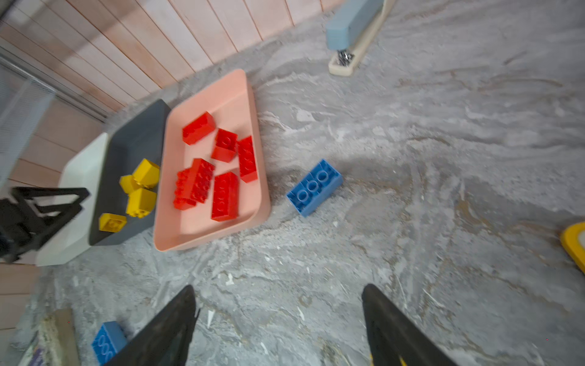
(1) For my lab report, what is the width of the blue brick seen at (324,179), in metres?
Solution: 0.036
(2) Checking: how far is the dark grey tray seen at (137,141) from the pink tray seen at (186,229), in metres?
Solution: 0.322
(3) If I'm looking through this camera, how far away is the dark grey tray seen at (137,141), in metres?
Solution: 0.518
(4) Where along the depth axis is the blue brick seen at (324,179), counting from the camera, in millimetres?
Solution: 251
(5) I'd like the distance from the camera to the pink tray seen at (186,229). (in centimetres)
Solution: 33.6
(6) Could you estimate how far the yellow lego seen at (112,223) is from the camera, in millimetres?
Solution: 397
